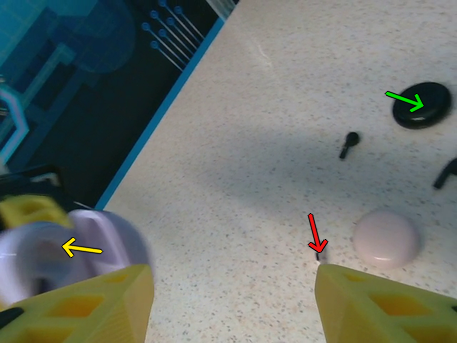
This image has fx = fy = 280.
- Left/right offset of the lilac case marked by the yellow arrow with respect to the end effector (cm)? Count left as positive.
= +5.6
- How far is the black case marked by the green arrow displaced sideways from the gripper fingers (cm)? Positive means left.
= -17.8
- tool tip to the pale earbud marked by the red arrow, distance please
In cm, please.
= 20.5
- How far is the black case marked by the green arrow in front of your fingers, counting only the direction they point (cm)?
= 19.5
